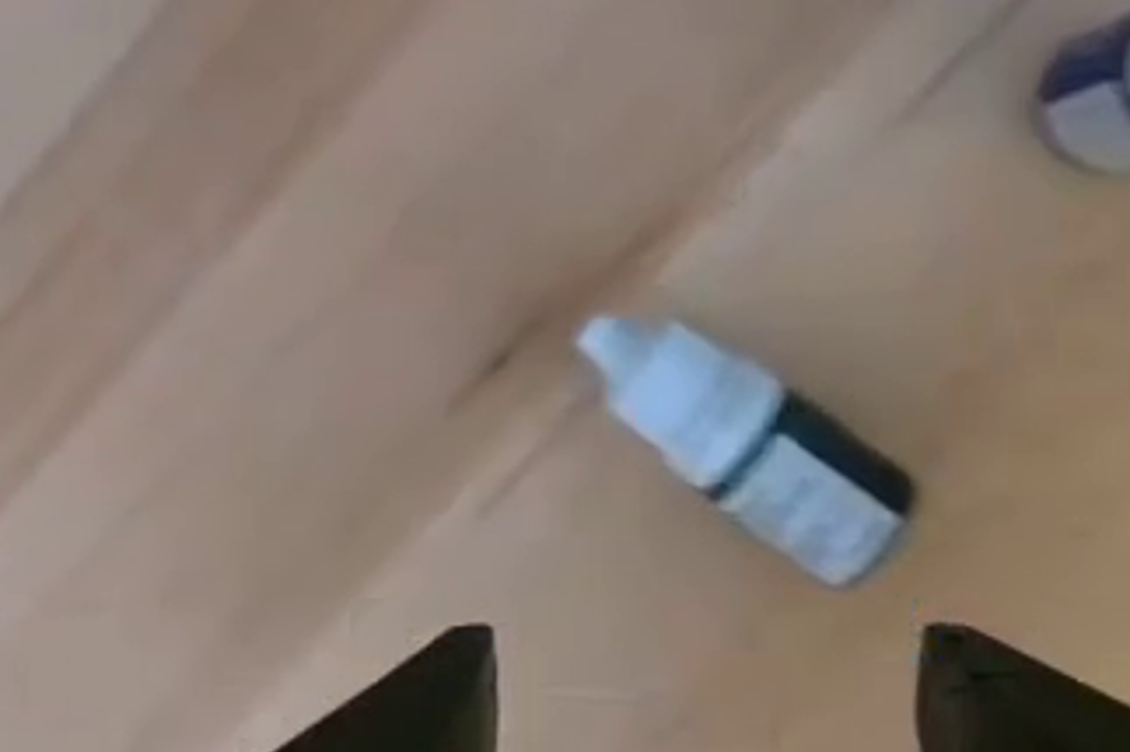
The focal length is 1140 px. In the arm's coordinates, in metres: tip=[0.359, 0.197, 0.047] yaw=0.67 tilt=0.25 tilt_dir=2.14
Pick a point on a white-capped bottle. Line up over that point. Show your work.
White-capped bottle: pixel (750, 442)
Spot straight below the gripper: (686, 579)
Offset right in the picture ~ 0.007 m
Offset up in the picture ~ 0.020 m
Picture right, in the arm's axes = (cos(yaw), sin(yaw)) = (cos(0.67), sin(0.67)) = (0.784, 0.621)
Picture up, in the arm's axes = (-sin(yaw), cos(yaw)) = (-0.621, 0.784)
Move = offset right * picture right + offset up * picture up = 0.007 * (0.784, 0.621) + 0.020 * (-0.621, 0.784) = (-0.007, 0.020) m
New position = tip + move = (0.359, 0.197) + (-0.007, 0.020) = (0.352, 0.217) m
Distance to move = sqrt((-0.007)**2 + 0.020**2) = 0.021 m
Lined up to begin with (within 0.02 m)? 0.021 >= 0.02, so no
